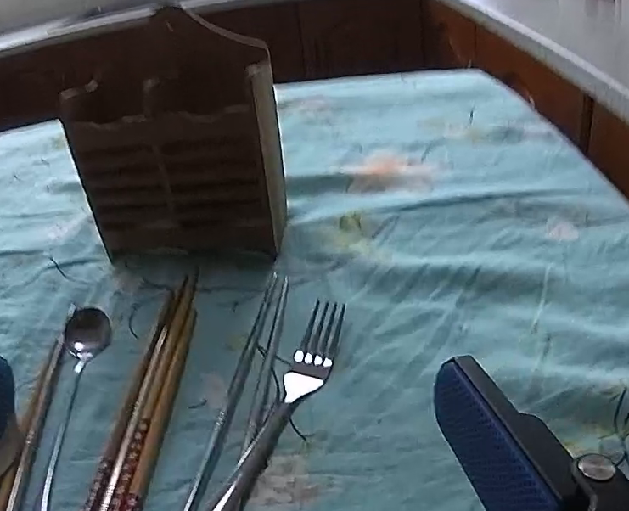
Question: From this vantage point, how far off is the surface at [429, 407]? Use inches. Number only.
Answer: 10

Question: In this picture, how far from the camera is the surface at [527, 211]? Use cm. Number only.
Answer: 37

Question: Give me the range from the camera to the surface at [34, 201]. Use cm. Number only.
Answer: 47

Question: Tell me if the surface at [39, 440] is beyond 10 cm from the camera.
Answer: yep

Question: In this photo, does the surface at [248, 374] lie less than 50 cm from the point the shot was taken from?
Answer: yep

